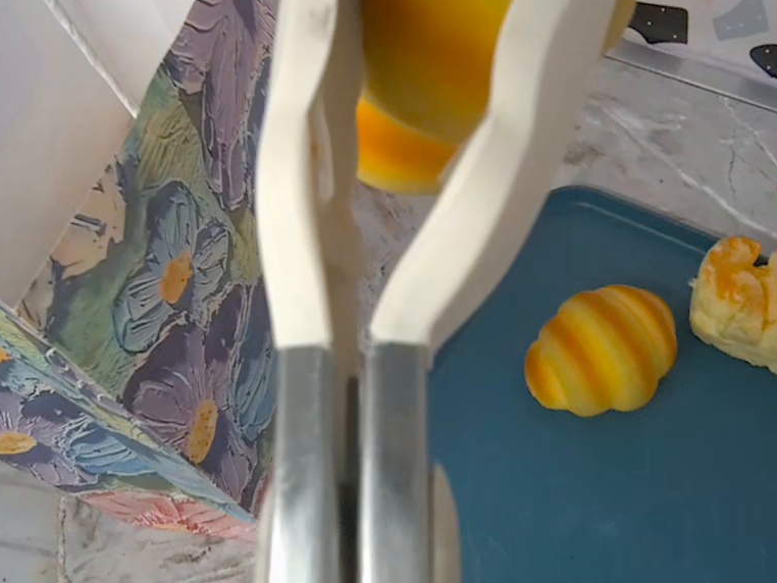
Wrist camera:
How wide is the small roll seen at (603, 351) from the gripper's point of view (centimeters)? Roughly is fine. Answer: The small roll seen at (603, 351): about 8 centimeters.
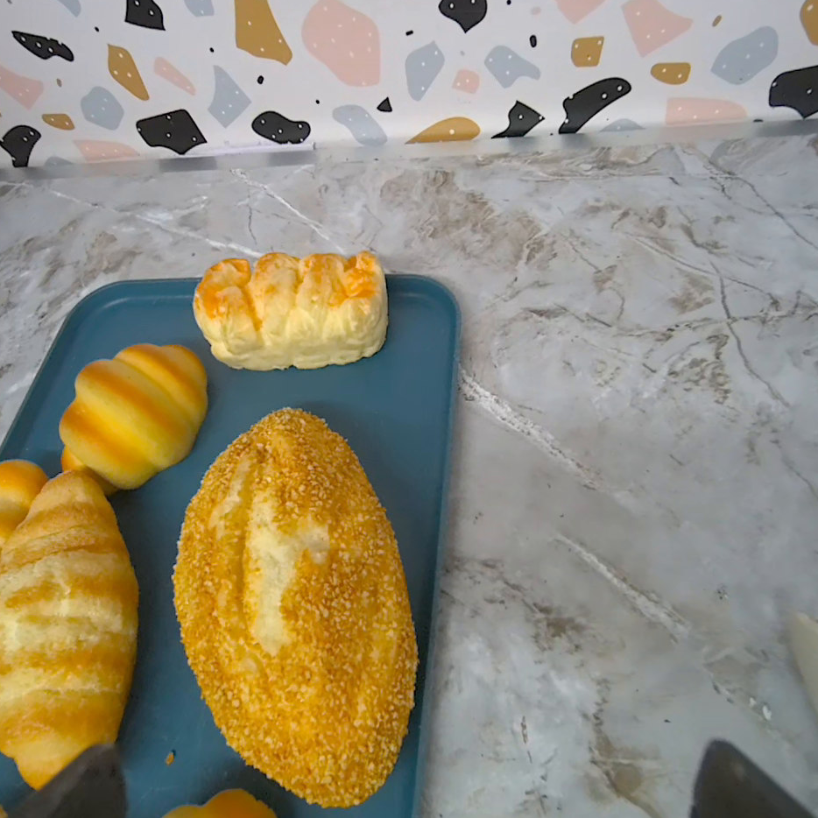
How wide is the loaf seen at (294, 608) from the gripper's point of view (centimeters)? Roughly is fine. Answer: The loaf seen at (294, 608): about 9 centimeters.
